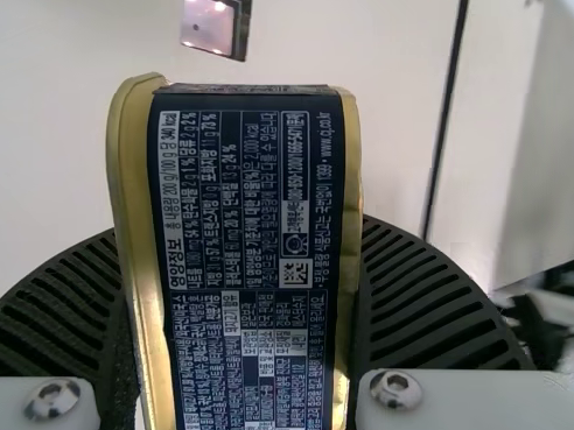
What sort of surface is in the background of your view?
It is a plain, smooth, off-white surface.
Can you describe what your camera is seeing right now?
A gold-edged package with a dark label covered in small, mostly Korean print fills the middle of the view. Black ribbed gripper fingers are on either side of it, with pale parts and metal screws at the bottom corners. Behind it is a plain whitish surface with a dark line running down the right side and a small shiny object near the top.
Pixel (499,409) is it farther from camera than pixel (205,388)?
Nope
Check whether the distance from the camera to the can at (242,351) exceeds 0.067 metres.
Yep
